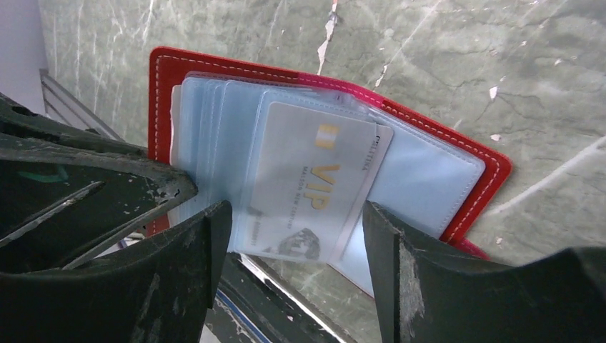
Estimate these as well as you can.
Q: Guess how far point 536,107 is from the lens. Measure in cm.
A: 11.3 cm from the camera.
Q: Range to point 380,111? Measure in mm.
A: Maybe 131 mm.
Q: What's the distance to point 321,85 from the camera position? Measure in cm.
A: 13.3 cm.
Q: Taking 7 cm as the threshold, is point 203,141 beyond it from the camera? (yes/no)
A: Yes
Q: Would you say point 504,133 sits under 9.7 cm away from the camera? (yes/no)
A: No
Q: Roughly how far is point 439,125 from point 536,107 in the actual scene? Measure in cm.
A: 3.4 cm
